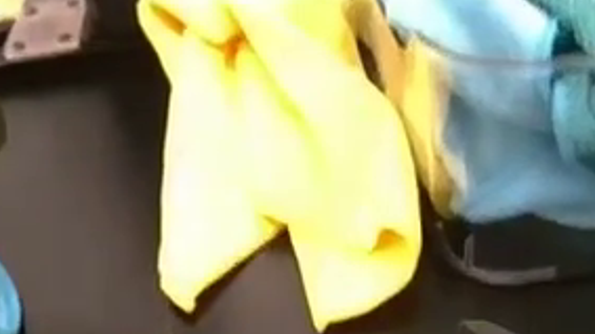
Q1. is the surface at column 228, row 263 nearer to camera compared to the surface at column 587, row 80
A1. No.

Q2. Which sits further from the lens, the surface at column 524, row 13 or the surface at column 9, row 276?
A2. The surface at column 9, row 276.

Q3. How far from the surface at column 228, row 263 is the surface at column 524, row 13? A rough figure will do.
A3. Roughly 15 cm.

